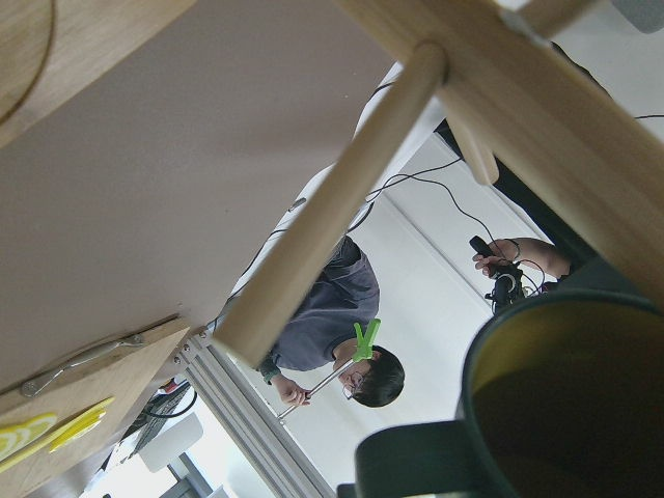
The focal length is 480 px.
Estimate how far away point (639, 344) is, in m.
0.134
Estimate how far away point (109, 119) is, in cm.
23.4
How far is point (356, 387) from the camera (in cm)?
168.7
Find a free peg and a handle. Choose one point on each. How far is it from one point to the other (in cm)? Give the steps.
Free peg: pixel (333, 198), depth ≈ 10.4 cm
Handle: pixel (414, 455), depth ≈ 11.3 cm
Difference across the image ≈ 6.2 cm
Depth difference = 11.3 − 10.4 = 0.9 cm
Total distance = √(difference across the image² + depth difference²) = √(6.2² + 0.9²) = 6.3 cm
